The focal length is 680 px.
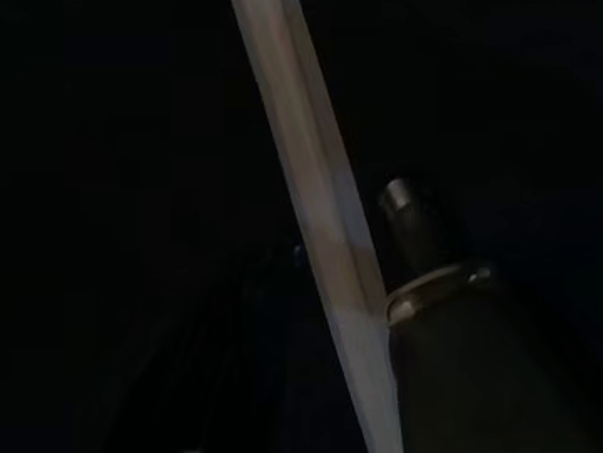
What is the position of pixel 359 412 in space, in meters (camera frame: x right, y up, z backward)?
(0.057, -0.175, -0.667)

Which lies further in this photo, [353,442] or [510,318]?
[353,442]

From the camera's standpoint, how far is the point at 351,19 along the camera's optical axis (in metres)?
0.602

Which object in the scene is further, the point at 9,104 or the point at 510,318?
the point at 9,104

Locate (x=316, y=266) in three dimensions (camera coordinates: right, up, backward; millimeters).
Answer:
(15, -36, -645)

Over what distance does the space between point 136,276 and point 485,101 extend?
0.366 meters

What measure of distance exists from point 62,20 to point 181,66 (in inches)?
4.82

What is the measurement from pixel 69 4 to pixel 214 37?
143 millimetres

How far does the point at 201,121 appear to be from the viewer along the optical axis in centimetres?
63.9

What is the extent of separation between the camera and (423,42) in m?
0.594

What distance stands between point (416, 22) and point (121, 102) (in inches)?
11.17

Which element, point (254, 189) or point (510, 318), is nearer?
point (510, 318)

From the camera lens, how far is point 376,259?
64.0 centimetres

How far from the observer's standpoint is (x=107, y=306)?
687mm

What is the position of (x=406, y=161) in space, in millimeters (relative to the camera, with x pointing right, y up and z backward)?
(97, 60, -620)

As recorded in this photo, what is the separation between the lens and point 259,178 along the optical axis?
63.6cm

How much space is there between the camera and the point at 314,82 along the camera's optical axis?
618mm

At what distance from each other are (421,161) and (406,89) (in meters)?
0.068

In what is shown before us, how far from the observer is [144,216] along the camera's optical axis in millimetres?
665

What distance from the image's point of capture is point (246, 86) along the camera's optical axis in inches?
24.69

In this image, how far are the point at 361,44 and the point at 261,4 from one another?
9.8 cm
